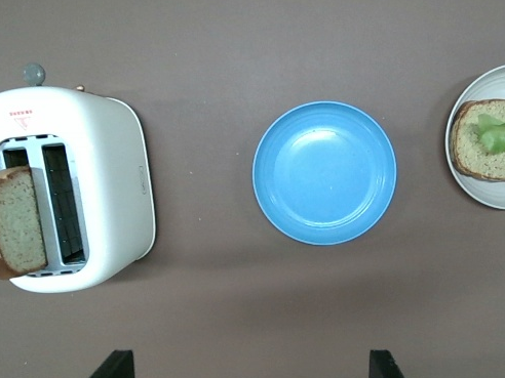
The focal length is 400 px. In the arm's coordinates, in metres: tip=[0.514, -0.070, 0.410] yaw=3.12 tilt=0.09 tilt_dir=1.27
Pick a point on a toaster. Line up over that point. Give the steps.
Toaster: at (101, 177)
Spot straight below the gripper: (277, 202)
Gap right in the image ~ -0.184 m
Gap up in the image ~ 0.053 m
Image right, in the arm's axes = (cos(yaw), sin(yaw)) = (cos(3.12), sin(3.12)) = (-1.000, 0.022)
Image up, in the arm's axes = (-sin(yaw), cos(yaw)) = (-0.022, -1.000)
Move = gap right * image right + gap up * image up = -0.184 * (-1.000, 0.022) + 0.053 * (-0.022, -1.000) = (0.183, -0.057) m
Goal = tip + move = (0.514, -0.070) + (0.183, -0.057) = (0.697, -0.127) m
Distance to move = sqrt(0.183**2 + (-0.057)**2) = 0.192 m
Already lined up (within 0.02 m)? 0.192 >= 0.02, so no
